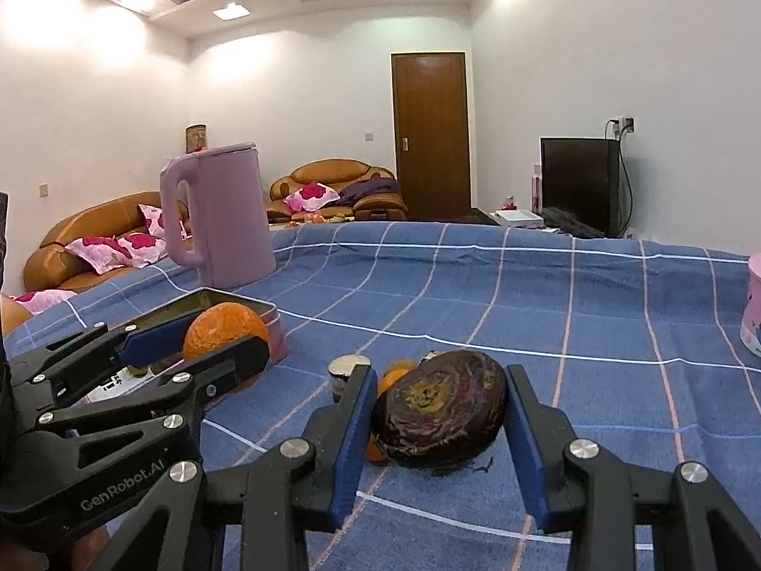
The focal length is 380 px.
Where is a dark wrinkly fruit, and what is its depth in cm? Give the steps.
Position in the image: (439, 413)
Edges: (377, 443), (506, 382)
Size in pixels = sqrt((506 - 377)**2 + (443 - 382)**2) = 143 px
True size ~ 4.0 cm
Distance = focal length * true size / size in pixels = 380 * 4.0 / 143 = 10.6 cm
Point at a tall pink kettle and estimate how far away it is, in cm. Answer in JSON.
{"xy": [232, 254], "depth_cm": 52.3}
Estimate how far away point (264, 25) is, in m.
3.58
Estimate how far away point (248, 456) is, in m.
0.21
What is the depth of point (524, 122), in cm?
277.7
